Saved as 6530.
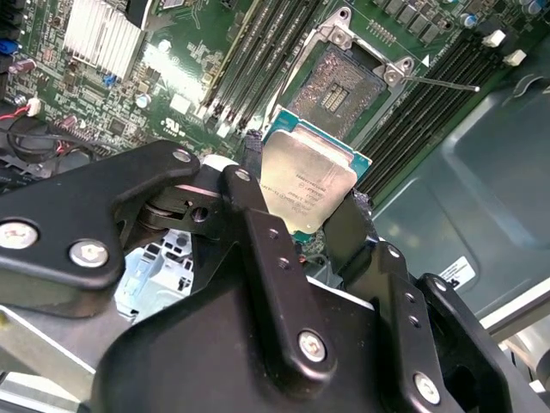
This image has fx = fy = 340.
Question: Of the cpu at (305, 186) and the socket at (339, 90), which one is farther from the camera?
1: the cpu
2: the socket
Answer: 2

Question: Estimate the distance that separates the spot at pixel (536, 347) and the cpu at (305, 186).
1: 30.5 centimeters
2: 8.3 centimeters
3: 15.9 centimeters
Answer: 1

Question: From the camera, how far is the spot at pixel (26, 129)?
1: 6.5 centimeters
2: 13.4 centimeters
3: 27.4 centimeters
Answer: 3

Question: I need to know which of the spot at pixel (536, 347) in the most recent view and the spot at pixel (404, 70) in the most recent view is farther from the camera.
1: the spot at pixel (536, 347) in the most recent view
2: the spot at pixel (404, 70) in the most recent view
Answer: 1

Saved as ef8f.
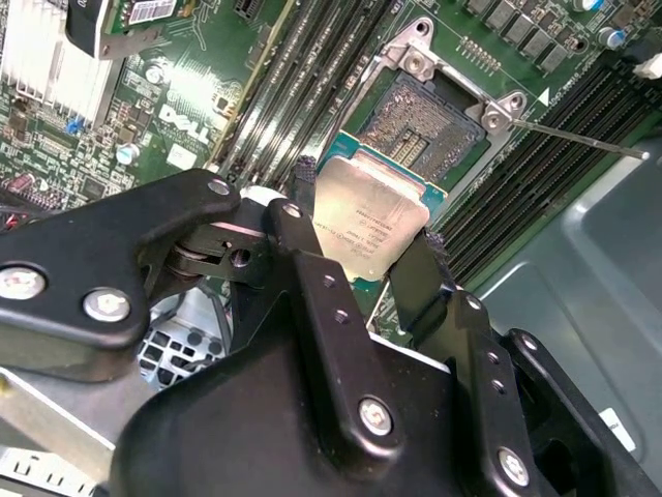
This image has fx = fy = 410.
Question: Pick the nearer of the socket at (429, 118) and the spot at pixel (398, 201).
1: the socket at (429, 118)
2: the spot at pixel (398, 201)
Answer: 2

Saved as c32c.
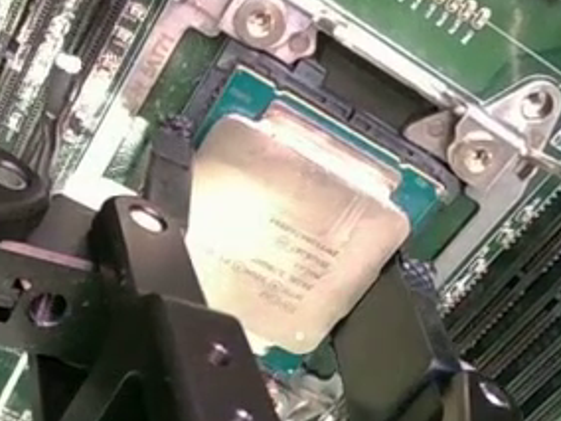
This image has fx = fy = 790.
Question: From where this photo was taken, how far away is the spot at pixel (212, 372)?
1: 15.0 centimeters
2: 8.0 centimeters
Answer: 2

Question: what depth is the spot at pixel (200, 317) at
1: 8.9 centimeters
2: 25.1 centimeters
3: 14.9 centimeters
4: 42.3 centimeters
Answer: 1

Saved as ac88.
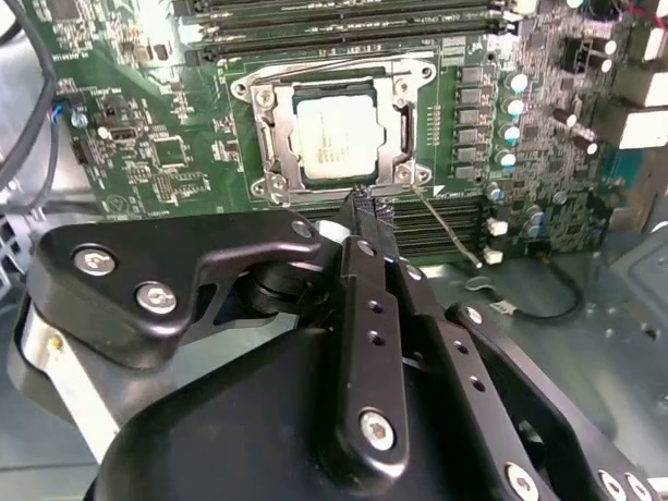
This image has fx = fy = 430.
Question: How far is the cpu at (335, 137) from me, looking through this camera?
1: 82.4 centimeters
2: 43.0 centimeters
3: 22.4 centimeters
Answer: 3

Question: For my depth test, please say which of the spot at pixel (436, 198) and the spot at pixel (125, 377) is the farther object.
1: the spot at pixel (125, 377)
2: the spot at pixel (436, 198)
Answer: 2

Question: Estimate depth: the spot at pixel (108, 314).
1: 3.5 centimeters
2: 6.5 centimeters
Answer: 2

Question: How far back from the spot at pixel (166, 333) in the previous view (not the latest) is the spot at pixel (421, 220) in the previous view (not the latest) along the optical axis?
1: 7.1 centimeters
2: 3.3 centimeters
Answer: 1

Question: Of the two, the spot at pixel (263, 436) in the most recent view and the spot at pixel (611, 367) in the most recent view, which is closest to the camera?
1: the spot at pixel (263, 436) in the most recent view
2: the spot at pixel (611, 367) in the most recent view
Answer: 1

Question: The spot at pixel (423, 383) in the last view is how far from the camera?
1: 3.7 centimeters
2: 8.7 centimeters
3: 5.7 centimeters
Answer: 2

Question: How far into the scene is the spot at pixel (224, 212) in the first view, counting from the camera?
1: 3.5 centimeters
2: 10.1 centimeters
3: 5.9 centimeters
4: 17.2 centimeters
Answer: 2

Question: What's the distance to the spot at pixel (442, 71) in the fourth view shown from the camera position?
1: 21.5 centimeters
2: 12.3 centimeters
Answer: 1

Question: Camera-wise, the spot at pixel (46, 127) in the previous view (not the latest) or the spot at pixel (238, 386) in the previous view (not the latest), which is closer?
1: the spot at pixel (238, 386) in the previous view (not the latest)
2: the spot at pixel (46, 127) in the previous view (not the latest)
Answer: 1

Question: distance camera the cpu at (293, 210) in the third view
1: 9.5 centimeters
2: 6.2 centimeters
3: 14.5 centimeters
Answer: 3

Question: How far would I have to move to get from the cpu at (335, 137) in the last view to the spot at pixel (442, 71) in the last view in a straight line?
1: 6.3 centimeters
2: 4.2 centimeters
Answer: 1

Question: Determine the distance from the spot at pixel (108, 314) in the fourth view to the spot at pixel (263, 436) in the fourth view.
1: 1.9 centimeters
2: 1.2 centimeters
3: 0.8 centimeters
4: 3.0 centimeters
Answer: 4

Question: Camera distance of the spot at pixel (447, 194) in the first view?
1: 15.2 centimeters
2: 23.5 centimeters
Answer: 2

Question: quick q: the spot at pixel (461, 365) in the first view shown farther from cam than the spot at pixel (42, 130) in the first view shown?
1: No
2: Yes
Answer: 1

